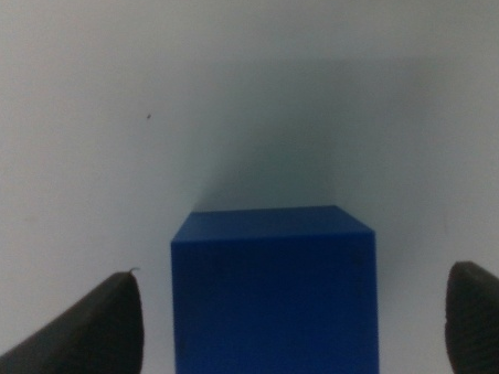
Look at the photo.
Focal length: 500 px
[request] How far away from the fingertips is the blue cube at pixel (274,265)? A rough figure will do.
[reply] 1 centimetre
